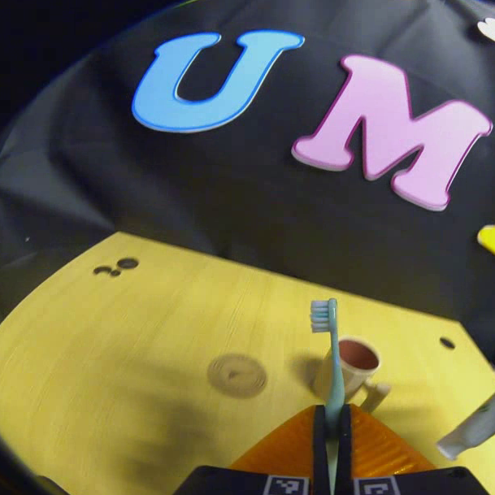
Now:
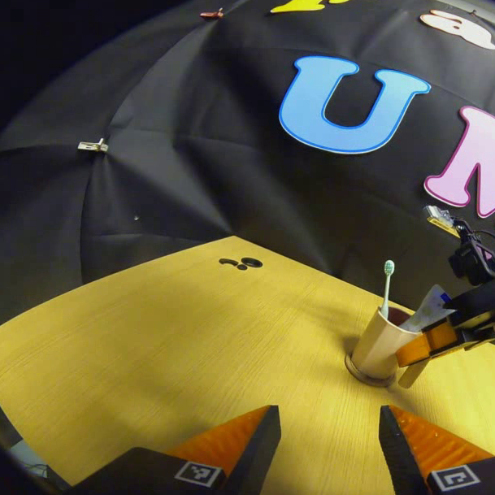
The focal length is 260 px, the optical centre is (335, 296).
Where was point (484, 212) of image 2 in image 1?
[372, 173]
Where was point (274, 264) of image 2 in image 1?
[151, 259]
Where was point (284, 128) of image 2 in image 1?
[137, 117]
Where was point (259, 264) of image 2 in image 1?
[135, 264]
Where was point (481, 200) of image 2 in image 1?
[368, 159]
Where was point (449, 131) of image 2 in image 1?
[326, 85]
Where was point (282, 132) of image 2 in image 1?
[135, 122]
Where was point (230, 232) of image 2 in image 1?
[113, 228]
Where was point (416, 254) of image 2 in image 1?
[298, 229]
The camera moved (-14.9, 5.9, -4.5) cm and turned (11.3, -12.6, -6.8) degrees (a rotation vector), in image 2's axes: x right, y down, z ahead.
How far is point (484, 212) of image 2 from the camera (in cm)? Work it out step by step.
Match in image 1: (372, 173)
Lens distortion: too large to triangulate
Estimated depth ≈ 51.6 cm
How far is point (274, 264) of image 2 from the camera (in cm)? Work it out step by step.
Match in image 1: (151, 259)
Lens distortion: too large to triangulate
Estimated depth ≈ 64.0 cm
